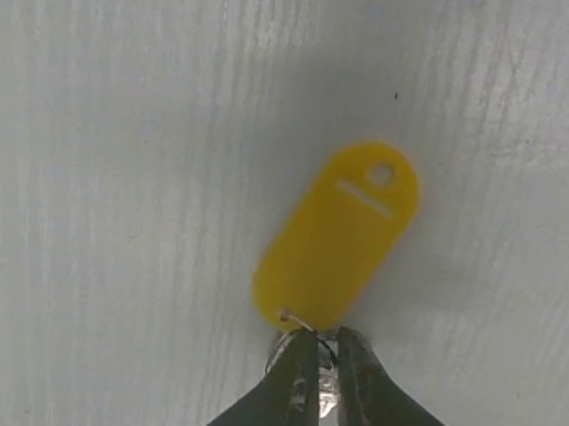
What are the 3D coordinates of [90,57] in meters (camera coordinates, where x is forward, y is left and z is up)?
(0.138, 0.039, 0.031)

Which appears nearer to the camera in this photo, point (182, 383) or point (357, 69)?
point (357, 69)

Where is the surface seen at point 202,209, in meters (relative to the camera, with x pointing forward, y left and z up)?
(0.147, 0.018, 0.001)

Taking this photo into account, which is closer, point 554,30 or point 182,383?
point 554,30

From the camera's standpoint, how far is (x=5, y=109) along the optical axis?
144mm

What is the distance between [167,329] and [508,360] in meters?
0.083

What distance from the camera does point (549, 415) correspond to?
0.157 m

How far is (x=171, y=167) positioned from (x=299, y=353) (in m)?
0.050

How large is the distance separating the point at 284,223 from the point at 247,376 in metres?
0.042

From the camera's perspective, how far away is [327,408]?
157 millimetres

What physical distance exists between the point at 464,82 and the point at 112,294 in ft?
0.304

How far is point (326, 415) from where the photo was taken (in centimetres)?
16.1

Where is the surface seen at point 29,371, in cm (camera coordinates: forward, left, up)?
(16.5, 6.4, -4.0)

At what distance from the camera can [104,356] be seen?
162 millimetres

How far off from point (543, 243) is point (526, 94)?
34mm

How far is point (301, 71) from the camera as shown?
0.135m

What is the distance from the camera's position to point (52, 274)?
15.6 cm

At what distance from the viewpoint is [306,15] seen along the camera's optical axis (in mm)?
132

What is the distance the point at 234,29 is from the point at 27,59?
4.3cm

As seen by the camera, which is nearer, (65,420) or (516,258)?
(516,258)

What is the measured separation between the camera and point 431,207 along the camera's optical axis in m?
0.142
